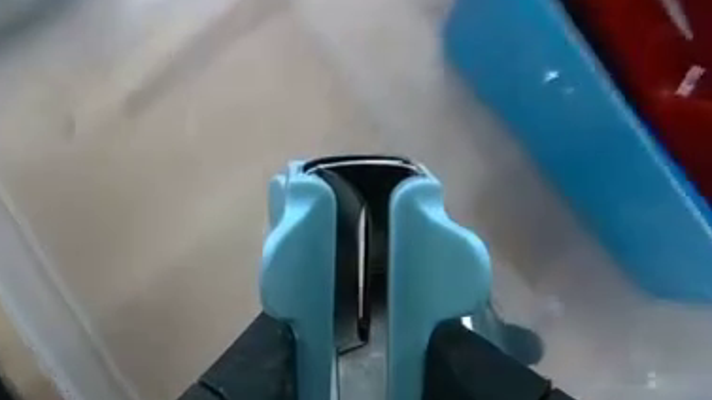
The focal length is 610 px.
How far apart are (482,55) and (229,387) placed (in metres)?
0.174

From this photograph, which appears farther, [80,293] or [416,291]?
[80,293]

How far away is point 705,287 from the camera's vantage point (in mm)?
203

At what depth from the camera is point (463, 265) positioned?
88 millimetres

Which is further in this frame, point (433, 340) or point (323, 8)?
point (323, 8)

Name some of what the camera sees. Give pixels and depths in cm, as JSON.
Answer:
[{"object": "light blue stapler remover", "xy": [354, 327], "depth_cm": 9.3}]

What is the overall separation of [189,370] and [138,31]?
0.112 meters

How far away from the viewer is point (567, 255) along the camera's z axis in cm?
23.0

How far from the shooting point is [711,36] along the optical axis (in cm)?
18.7

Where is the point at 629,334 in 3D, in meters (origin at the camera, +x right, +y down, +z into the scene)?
(0.099, 0.050, 0.230)

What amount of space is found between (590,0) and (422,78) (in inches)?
2.48

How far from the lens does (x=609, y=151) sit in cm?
19.6

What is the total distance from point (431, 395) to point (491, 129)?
0.160 metres

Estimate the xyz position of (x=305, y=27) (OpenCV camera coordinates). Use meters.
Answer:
(-0.019, -0.061, 0.221)

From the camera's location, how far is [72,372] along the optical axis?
0.167m

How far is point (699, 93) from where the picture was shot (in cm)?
19.9

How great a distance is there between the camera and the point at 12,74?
0.184 m

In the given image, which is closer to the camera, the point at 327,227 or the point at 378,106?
the point at 327,227
